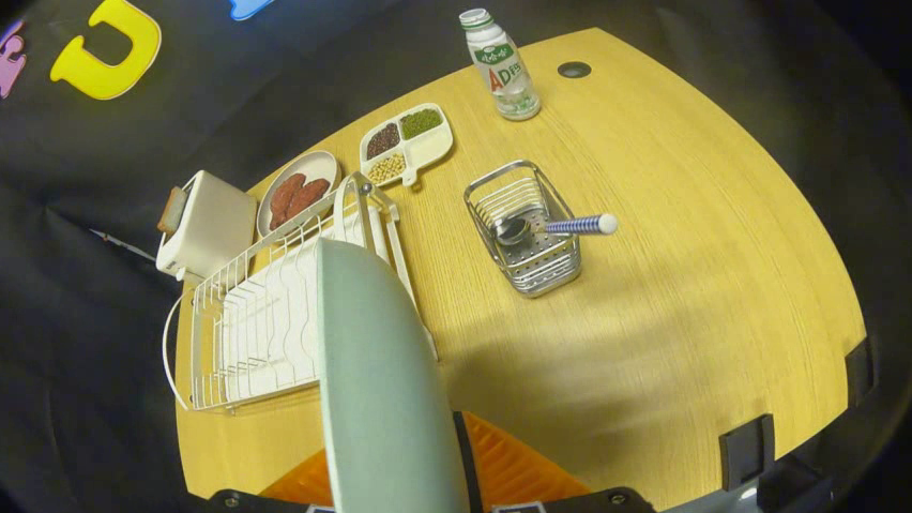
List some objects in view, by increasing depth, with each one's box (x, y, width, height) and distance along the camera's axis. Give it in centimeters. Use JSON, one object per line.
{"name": "metal wire basket", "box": [463, 160, 118, 138], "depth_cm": 29.5}
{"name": "plastic bottle", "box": [459, 9, 82, 112], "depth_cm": 32.5}
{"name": "white divided plate", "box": [360, 103, 94, 83], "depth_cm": 47.7}
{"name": "bread slice", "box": [156, 186, 32, 49], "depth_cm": 48.7}
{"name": "white dish rack", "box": [189, 172, 225, 241], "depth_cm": 51.2}
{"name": "white toaster", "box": [155, 170, 103, 114], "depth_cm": 53.0}
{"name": "white divided plate", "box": [256, 151, 84, 86], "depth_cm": 60.8}

